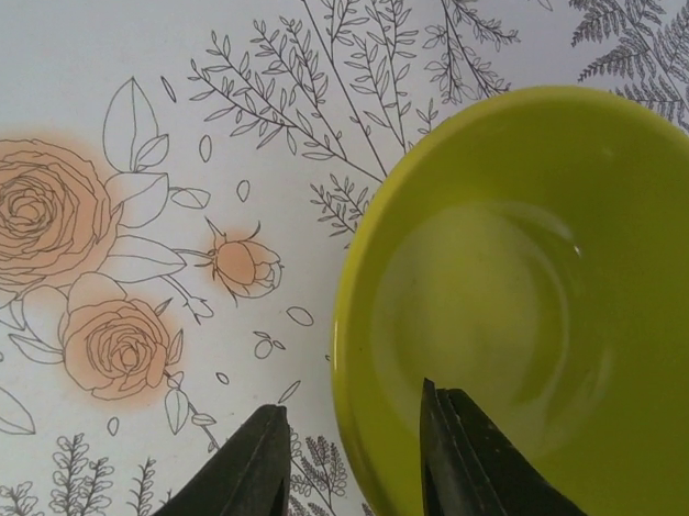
<question>From where the camera stands, is the surface at 451,32 or the surface at 377,356 closer?</question>
<answer>The surface at 377,356.</answer>
<question>For this image, determine the depth of the surface at 456,432.</question>
<answer>Maybe 0.072 metres.</answer>
<question>Determine whether the surface at 342,303 is positioned farther from the camera than the surface at 574,158.</question>
<answer>no</answer>
<question>I'd like the distance from the camera to the surface at 398,347.</question>
<answer>It's 0.134 metres away.</answer>
<question>I want to know how far the surface at 135,17 is from the camera.</question>
<answer>Looks like 0.129 metres.</answer>
<question>Compute the norm of the vector from the surface at 456,432 to the surface at 342,303.</question>
<answer>Estimated: 0.030 metres.</answer>
<question>How far off is the surface at 398,347 from the surface at 574,158?</question>
<answer>It comes to 0.069 metres.</answer>
